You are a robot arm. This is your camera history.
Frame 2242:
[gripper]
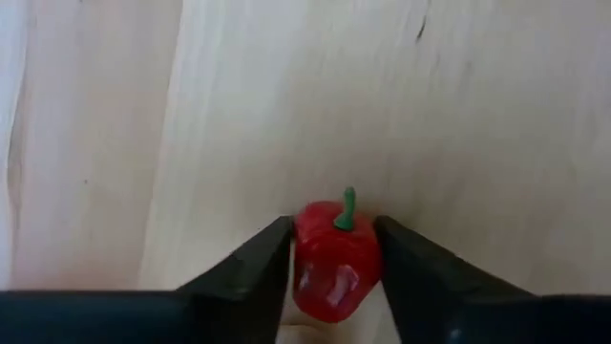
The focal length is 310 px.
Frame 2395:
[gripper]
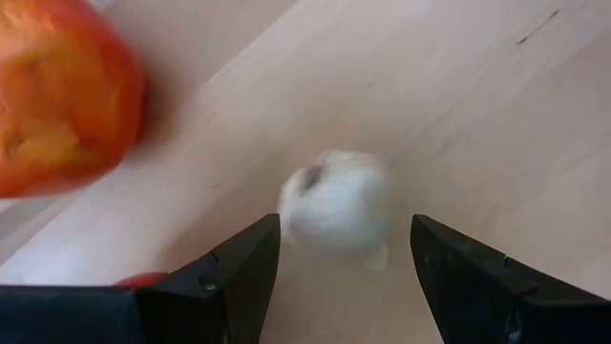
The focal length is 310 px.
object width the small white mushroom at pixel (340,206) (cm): 5.2
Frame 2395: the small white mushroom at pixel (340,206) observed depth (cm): 14.3
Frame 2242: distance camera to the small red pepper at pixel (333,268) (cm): 8.9
